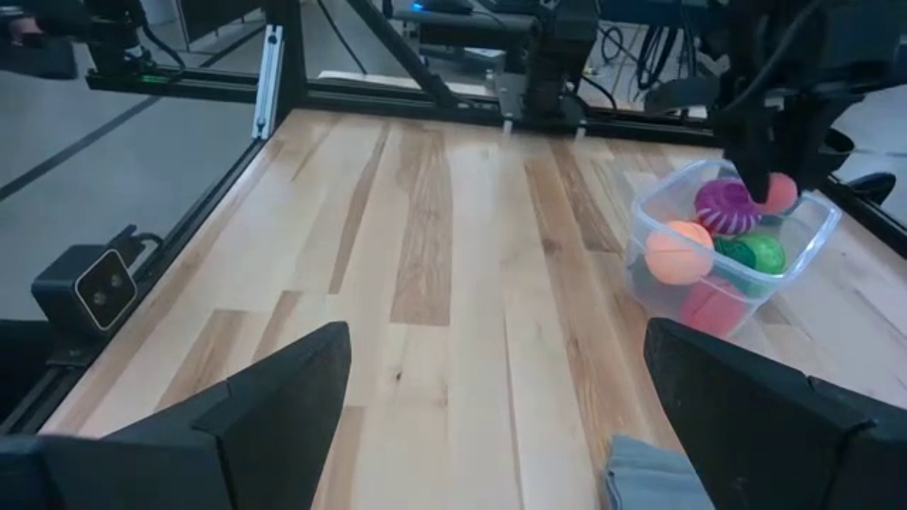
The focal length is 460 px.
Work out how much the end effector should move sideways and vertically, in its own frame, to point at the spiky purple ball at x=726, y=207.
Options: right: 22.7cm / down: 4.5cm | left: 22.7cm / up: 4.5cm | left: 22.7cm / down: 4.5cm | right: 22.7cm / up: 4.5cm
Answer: right: 22.7cm / down: 4.5cm
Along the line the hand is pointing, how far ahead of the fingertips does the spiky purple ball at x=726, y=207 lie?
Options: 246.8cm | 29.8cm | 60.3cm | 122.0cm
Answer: 29.8cm
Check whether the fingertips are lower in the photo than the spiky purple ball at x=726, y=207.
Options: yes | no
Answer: yes
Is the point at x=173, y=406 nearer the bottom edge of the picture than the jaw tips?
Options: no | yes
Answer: yes
